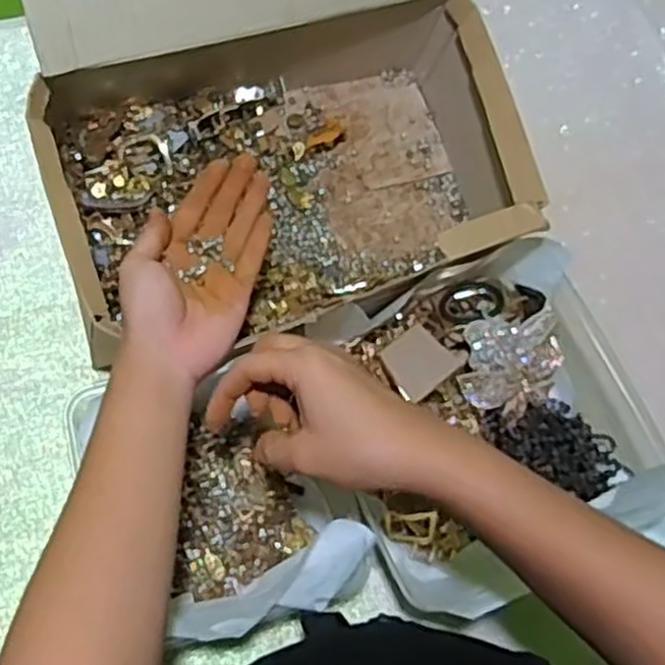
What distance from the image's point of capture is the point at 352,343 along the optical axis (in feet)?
1.853

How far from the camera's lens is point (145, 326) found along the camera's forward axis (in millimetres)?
430

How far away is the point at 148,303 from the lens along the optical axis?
1.421 ft

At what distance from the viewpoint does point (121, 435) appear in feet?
1.333

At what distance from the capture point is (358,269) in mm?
614

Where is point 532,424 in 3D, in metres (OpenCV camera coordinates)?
(0.132, 0.061, 0.590)

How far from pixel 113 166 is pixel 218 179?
129 mm

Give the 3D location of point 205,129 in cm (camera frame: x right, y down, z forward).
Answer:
(-10.4, -16.2, 60.8)

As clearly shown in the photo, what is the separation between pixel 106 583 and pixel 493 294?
1.099 feet

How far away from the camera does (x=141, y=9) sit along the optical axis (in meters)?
0.524

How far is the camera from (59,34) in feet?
1.641

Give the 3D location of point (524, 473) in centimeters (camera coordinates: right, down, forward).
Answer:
(8.6, 6.5, 40.1)

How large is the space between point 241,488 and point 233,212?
0.598 feet

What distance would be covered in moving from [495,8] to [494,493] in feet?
1.648

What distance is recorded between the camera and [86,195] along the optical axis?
569 mm

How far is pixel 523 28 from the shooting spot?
73.0 centimetres

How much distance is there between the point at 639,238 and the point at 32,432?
0.501m
